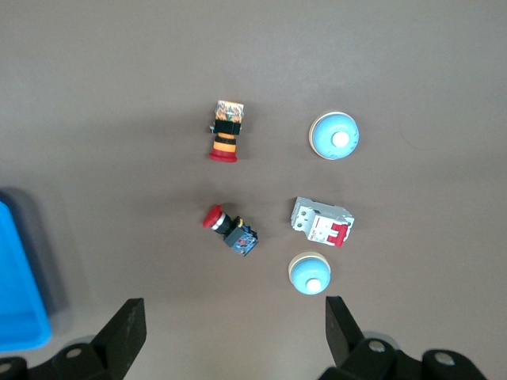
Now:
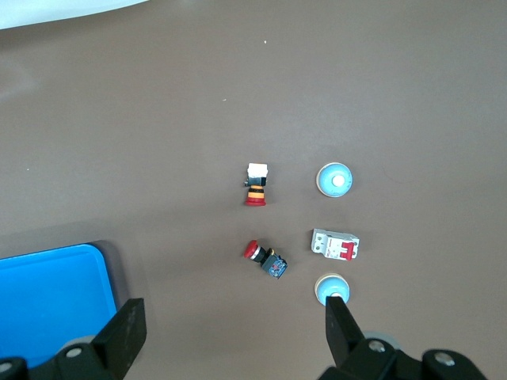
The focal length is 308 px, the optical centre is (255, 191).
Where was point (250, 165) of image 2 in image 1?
[220, 103]
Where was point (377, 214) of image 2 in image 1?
[381, 186]
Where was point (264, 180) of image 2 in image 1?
[237, 126]
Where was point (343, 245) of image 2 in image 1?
[333, 226]
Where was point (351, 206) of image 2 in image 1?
[350, 172]
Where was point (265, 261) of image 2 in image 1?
[230, 234]
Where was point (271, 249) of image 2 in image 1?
[239, 219]
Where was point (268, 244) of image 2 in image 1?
[236, 210]
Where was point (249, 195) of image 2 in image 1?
[216, 146]
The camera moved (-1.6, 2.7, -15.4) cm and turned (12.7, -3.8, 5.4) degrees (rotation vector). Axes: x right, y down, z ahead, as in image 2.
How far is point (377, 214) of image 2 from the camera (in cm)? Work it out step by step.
Match in image 1: (381, 186)
Lens distortion: small
Corrected for the turn = (381, 186) rotated by (-12.7, 3.8, -5.4) degrees = (410, 242)
Disparity in x = 410 − 377 = 33 px
Pixels from centre = 410 − 255 = 155 px
Depth = (focal length × move right − pixels from centre × move ahead) / disparity = (308 × (-1.6) − 155 × (-15.4)) / 33 = (-492.8 − (-2387)) / 33 = 1894.2 / 33 = 57.4 cm
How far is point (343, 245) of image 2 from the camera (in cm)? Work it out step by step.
Match in image 1: (333, 226)
Lens distortion: small
Corrected for the turn = (333, 226) rotated by (-12.7, 3.8, -5.4) degrees = (366, 290)
Disparity in y = 290 − 245 = 45 px
Pixels from centre = 290 − 191 = 99 px
Depth = (focal length × move down − pixels from centre × move ahead) / disparity = (308 × 2.7 − 99 × (-15.4)) / 45 = (831.6 − (-1524.6)) / 45 = 2356.2 / 45 = 52.4 cm
